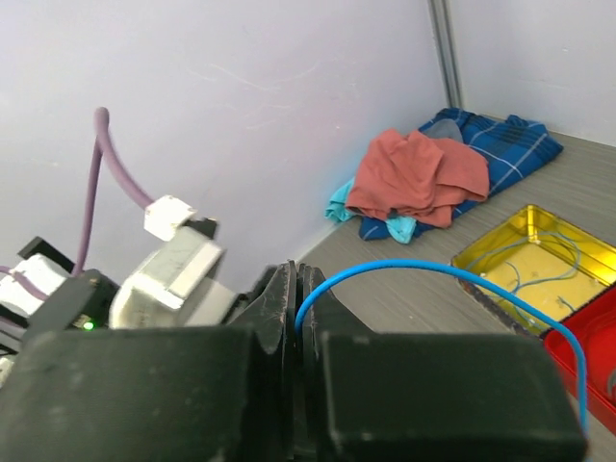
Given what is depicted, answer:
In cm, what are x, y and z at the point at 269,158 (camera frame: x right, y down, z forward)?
(-7.9, -14.2, 73.9)

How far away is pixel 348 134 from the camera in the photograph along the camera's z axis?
806mm

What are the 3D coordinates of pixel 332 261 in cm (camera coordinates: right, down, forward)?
(4.6, 6.2, 76.2)

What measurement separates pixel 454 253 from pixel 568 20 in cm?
41.3

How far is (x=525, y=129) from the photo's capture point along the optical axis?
0.720 m

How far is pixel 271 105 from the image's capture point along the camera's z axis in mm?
694

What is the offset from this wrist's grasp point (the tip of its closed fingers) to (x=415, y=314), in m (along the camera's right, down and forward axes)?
(0.174, 0.118, 0.461)

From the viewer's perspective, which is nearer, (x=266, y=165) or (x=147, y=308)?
(x=147, y=308)

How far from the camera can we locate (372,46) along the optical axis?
2.431 ft

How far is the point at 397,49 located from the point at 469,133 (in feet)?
0.744

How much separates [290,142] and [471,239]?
0.384 m

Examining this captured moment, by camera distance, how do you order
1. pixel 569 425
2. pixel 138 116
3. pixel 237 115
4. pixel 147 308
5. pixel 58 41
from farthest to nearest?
pixel 237 115 > pixel 138 116 > pixel 58 41 > pixel 147 308 > pixel 569 425

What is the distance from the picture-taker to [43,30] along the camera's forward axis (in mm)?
493

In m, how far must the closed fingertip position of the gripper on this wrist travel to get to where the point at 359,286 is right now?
0.559

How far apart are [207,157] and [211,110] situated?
0.274 ft

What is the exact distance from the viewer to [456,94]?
0.885 m

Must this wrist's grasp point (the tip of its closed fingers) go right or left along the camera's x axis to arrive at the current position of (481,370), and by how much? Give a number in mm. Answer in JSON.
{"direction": "right", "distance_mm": 17}

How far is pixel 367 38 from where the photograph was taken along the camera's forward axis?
72.7 centimetres

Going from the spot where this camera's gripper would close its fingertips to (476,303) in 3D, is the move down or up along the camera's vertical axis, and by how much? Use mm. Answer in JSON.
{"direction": "down", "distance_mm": 95}

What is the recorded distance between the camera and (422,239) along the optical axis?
707mm

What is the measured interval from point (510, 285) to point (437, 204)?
0.187 m

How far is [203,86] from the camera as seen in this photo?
0.620m

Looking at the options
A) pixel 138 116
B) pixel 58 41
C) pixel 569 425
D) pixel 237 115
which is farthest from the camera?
pixel 237 115

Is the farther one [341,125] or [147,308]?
[341,125]

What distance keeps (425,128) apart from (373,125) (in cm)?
12.9

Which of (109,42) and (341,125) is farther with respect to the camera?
(341,125)

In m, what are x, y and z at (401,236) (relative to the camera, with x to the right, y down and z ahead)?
(0.171, 0.011, 0.700)
